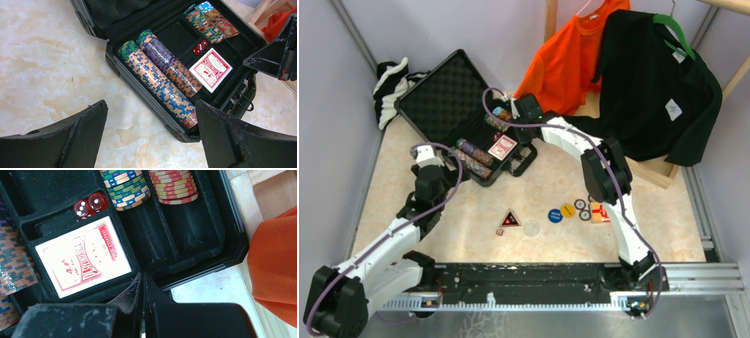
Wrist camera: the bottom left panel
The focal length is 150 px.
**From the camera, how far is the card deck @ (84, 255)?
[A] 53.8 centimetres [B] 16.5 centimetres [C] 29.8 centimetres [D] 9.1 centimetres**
[B] 16.5 centimetres

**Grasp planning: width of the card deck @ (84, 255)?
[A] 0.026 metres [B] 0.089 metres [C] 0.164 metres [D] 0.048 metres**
[B] 0.089 metres

